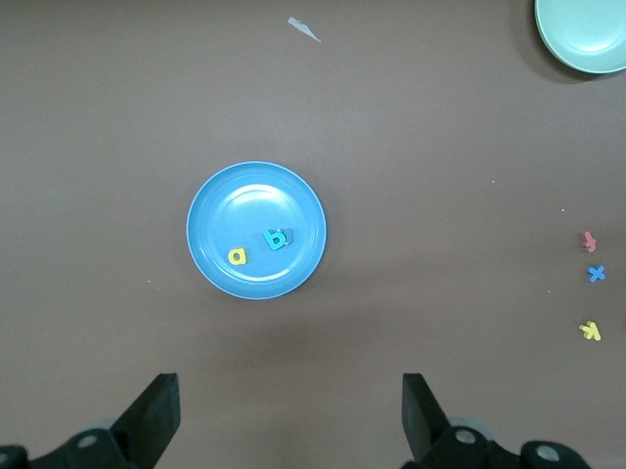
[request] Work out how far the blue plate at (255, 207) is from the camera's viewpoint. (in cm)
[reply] 55.0 centimeters.
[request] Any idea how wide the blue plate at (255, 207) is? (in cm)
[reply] 19.7 centimeters.
